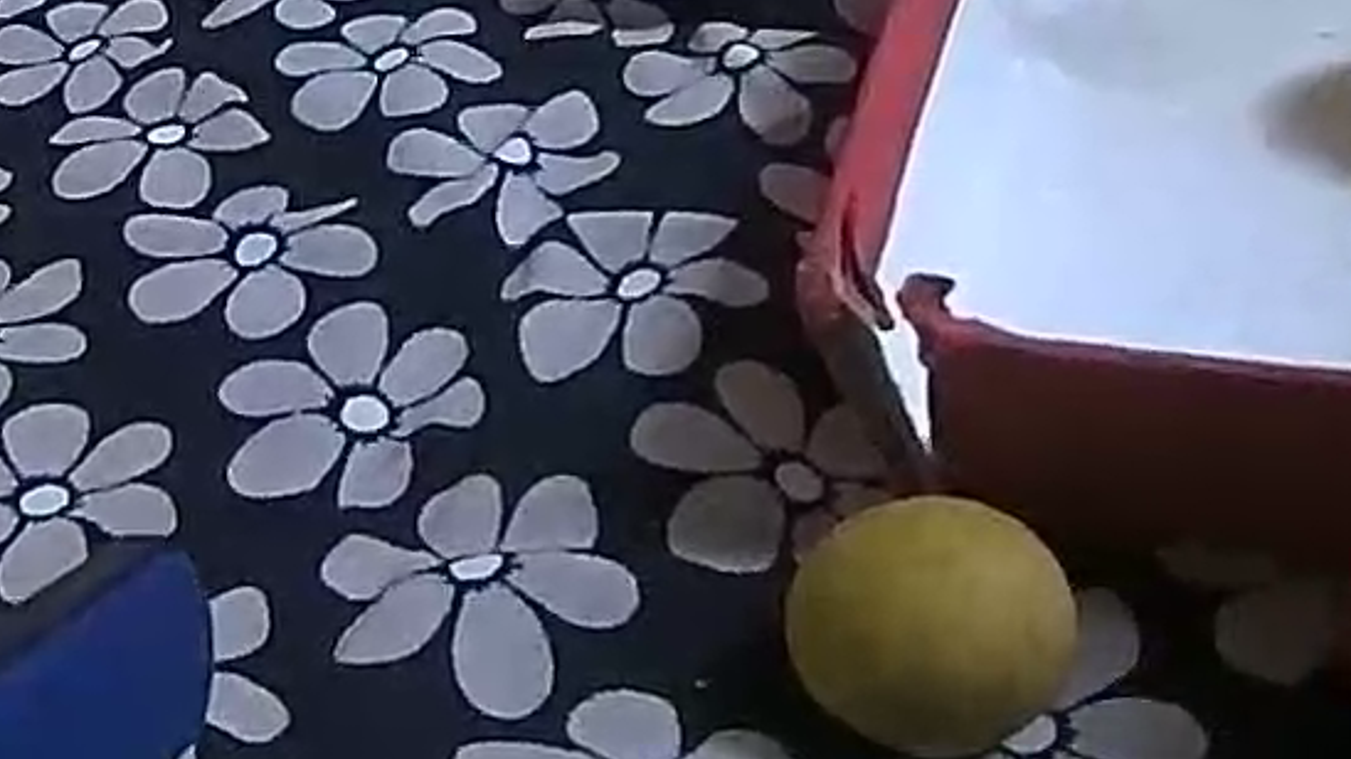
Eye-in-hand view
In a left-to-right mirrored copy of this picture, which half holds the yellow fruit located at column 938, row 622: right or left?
left
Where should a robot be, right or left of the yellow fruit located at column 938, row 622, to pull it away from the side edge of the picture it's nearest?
left
